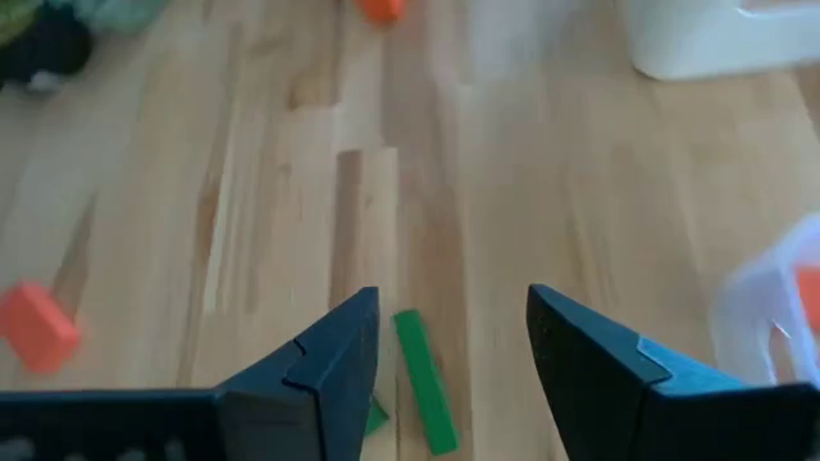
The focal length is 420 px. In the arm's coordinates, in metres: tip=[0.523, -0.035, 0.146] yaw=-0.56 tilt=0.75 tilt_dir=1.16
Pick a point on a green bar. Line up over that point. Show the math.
Green bar: at (426, 377)
Where the gripper would land: (472, 356)
Gap right in the image ≈ -0.027 m
Gap up in the image ≈ -0.012 m
Image right, in the arm's axes = (cos(yaw), sin(yaw)) = (cos(-0.56), sin(-0.56)) = (0.847, -0.531)
Image up, in the arm's axes = (-sin(yaw), cos(yaw)) = (0.531, 0.847)
Move = gap right × image right + gap up × image up = -0.027 × (0.847, -0.531) + (-0.012) × (0.531, 0.847) = (-0.029, 0.004) m
Target = tip + move = (0.523, -0.035) + (-0.029, 0.004) = (0.494, -0.031) m
Distance to move = √((-0.029)² + 0.004²) = 0.029 m
Lined up before moving (within 0.02 m)? 0.029 ≥ 0.02, so no
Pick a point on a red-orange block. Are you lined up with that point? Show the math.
Red-orange block: at (41, 333)
Where the gripper would land: (472, 356)
Gap right in the image ≈ -0.281 m
Gap up in the image ≈ 0.016 m
Image right, in the arm's axes = (cos(yaw), sin(yaw)) = (cos(-0.56), sin(-0.56)) = (0.847, -0.531)
Image up, in the arm's axes = (-sin(yaw), cos(yaw)) = (0.531, 0.847)
Move = gap right × image right + gap up × image up = -0.281 × (0.847, -0.531) + 0.016 × (0.531, 0.847) = (-0.230, 0.163) m
Target = tip + move = (0.523, -0.035) + (-0.230, 0.163) = (0.293, 0.128) m
Distance to move = √((-0.230)² + 0.163²) = 0.282 m
Lined up (within 0.02 m)? 0.282 ≥ 0.02, so no
